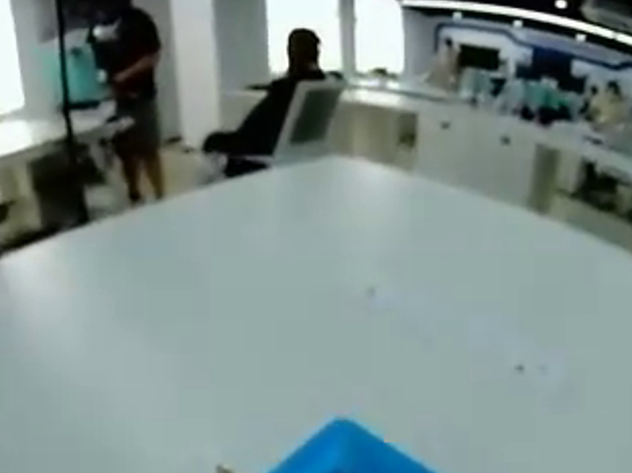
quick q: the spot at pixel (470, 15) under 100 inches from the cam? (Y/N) N.
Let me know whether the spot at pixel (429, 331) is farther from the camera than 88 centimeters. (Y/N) N.
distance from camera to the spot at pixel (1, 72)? 313.5 centimeters.
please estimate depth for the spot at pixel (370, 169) 104.7 centimeters.
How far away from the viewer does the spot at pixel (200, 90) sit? 366.0 centimeters.
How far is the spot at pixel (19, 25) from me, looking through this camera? 310.5 centimeters.
